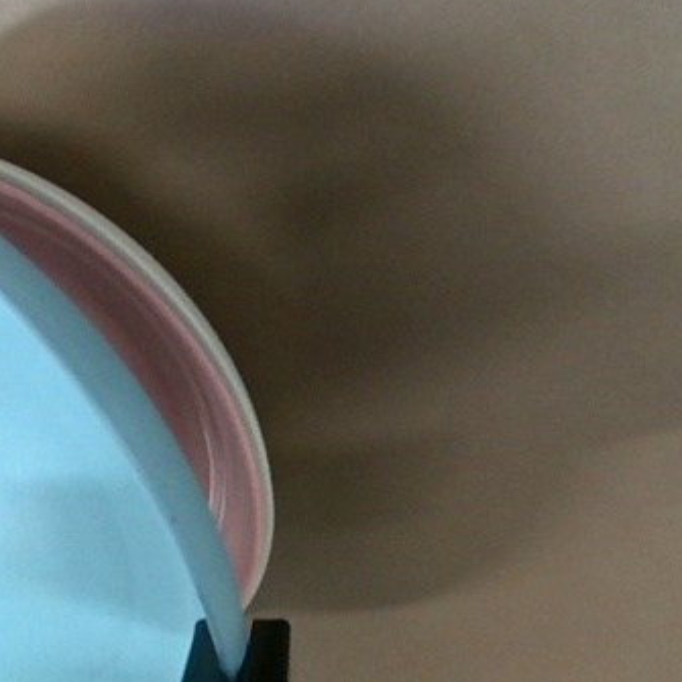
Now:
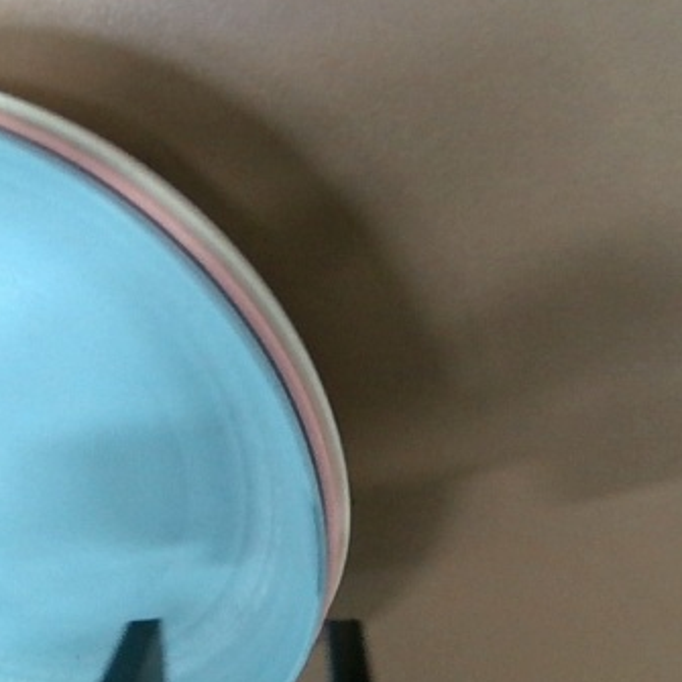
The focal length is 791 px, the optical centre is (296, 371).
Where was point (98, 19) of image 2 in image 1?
[72, 88]
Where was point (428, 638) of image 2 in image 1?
[352, 619]
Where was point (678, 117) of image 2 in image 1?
[543, 193]
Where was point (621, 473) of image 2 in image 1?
[509, 481]
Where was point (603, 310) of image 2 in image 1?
[489, 345]
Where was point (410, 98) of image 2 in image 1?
[329, 166]
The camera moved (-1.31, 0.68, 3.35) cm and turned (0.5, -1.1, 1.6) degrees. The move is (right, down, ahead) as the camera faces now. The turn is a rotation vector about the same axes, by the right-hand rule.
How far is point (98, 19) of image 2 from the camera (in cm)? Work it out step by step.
Match in image 1: (72, 88)
Lens distortion: small
With the camera's turn undone = (72, 88) rotated by (-0.5, 1.1, -1.6) degrees = (81, 103)
Disparity in y = 103 − 19 = 84 px
Pixels from centre = 103 − 371 = -268 px
Depth = (focal length × move down − pixels from centre × move ahead) ÷ disparity = (791 × 0.68 − (-268) × 3.35) ÷ 84 = (537.88 − (-897.8)) ÷ 84 = 1435.68 ÷ 84 = 17.1 cm
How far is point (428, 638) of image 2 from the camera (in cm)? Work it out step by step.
Match in image 1: (352, 619)
Lens distortion: small
With the camera's turn undone = (352, 619) rotated by (-0.5, 1.1, -1.6) degrees = (374, 625)
Disparity in x = 374 − 428 = -54 px
Pixels from centre = 374 − 296 = 78 px
Depth = (focal length × move right − pixels from centre × move ahead) ÷ disparity = (791 × (-1.31) − 78 × 3.35) ÷ (-54) = (-1036.21 − 261.3) ÷ (-54) = -1297.51 ÷ (-54) = 24.0 cm
